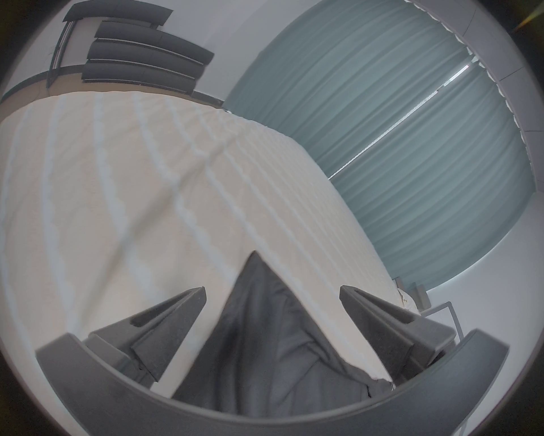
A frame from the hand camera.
1. the depth at the spot at column 333, row 173? Report lengths in cm.
about 128 centimeters
2. At what distance from the camera does the spot at column 366, row 207 appear? Report lengths in cm.
about 122 centimeters
3. How distant is the spot at column 227, row 332 from the spot at column 333, row 173? Report lengths in cm.
about 142 centimeters
4. What's the range from the camera to the spot at column 287, row 245? Report lengths in cm.
about 25 centimeters
5. Identify the one closer to the camera: the spot at column 227, row 332 or the spot at column 318, row 205.
the spot at column 227, row 332
6. How much farther into the scene does the spot at column 357, row 215 lie than the spot at column 256, row 171? Report lengths in cm.
about 96 centimeters
7. Compute the norm of the vector from the spot at column 287, row 245 to the spot at column 357, row 215. Report lengths in cm.
about 130 centimeters
8. Measure how far the spot at column 256, row 171 and the spot at column 366, row 207 are from each other. Report lengths in cm.
about 128 centimeters
